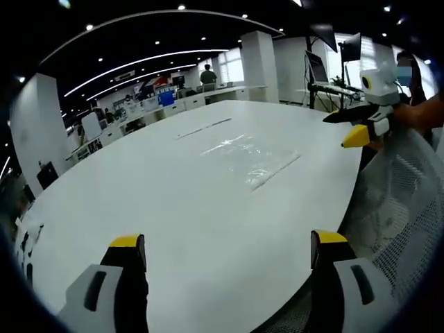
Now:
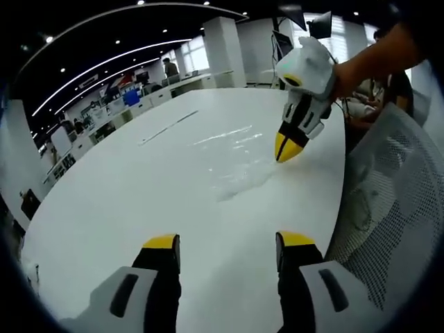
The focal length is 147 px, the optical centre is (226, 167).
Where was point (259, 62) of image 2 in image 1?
[292, 80]
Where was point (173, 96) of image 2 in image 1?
[206, 103]
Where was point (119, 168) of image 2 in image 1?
[150, 158]
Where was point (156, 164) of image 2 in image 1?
[187, 159]
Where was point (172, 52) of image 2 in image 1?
[209, 60]
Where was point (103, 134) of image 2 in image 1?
[133, 128]
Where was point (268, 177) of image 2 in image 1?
[285, 183]
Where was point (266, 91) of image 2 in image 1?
[297, 108]
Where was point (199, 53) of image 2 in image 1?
[235, 64]
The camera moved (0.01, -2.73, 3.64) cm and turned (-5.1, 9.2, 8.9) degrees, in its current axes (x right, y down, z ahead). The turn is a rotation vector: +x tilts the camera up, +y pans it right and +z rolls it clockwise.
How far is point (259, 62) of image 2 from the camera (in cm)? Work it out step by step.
Match in image 1: (292, 80)
Lens distortion: too large to triangulate
Depth by eye ~ 381.3 cm
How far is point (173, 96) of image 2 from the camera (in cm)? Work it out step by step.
Match in image 1: (206, 103)
Lens distortion: too large to triangulate
Depth by eye ~ 302.8 cm
